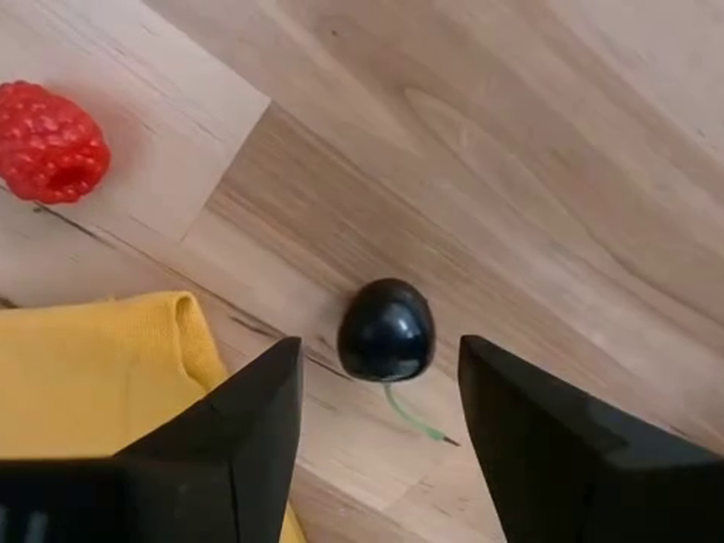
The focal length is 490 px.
(1) the red raspberry at (x=47, y=142) further than 200 millimeters from cam
Return a boolean.
Solution: False
(2) What's the camera's distance to the yellow cloth at (x=29, y=376)? Report lengths in mm.
Solution: 123
(3) Distance of the dark cherry at (x=386, y=328) from camera < 300 millimeters? Return a boolean.
Solution: True
(4) Distance of the spot at pixel (x=266, y=47) from the lens? Report lengths in mm.
Solution: 107
(5) I want to know how far the spot at pixel (x=712, y=276) is from the camera. Report lengths in mm.
Solution: 129
(6) Checking: how far is the spot at pixel (x=282, y=196) from my camera right now? Report lengths in mm.
Solution: 121
(7) What's the camera depth reading for the spot at pixel (x=85, y=382)? Report lengths in mm.
Solution: 125
